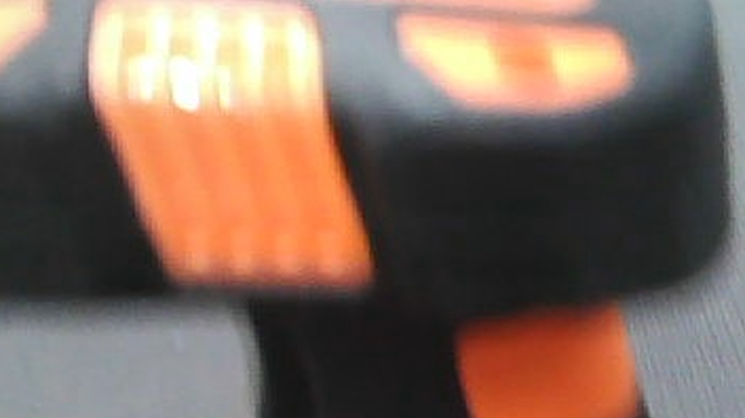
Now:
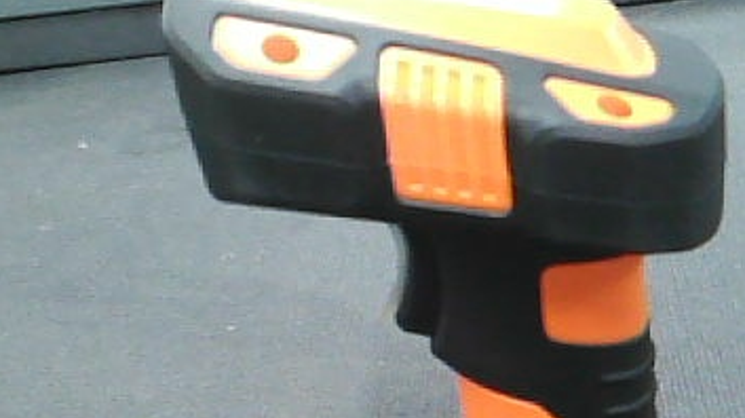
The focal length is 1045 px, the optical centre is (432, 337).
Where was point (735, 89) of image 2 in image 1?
[721, 0]
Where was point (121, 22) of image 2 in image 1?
out of view
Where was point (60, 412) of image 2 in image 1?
out of view
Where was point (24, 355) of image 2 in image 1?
out of view
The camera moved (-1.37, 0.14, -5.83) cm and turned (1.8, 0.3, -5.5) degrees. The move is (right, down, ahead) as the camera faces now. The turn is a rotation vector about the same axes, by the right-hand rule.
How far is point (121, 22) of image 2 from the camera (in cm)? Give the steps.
Match in image 1: out of view, so can't triangulate
Depth by eye ≈ 77.1 cm
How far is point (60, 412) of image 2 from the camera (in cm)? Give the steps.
Match in image 1: out of view, so can't triangulate
Depth by eye ≈ 40.9 cm
